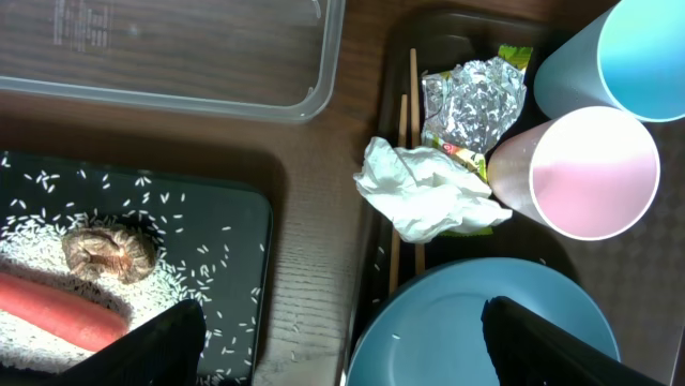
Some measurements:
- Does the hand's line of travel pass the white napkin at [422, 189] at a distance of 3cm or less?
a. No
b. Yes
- a.
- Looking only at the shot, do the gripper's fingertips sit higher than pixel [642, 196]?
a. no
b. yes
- a.
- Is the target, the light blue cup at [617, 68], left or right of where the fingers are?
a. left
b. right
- b.
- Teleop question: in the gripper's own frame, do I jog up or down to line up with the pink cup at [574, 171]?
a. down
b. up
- a.
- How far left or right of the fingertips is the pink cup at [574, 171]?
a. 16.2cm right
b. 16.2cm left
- a.
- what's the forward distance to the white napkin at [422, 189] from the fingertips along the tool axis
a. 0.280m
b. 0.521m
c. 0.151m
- c.
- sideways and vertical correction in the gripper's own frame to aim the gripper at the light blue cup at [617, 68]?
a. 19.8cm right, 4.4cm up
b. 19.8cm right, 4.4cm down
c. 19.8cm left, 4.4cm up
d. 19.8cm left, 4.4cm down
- a.
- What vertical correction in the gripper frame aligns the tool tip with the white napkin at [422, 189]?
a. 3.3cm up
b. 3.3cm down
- b.
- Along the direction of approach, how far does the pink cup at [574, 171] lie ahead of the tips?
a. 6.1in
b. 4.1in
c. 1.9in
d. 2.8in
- a.
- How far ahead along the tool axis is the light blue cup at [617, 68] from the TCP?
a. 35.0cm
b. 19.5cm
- b.
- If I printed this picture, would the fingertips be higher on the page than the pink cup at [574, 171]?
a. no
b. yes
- a.
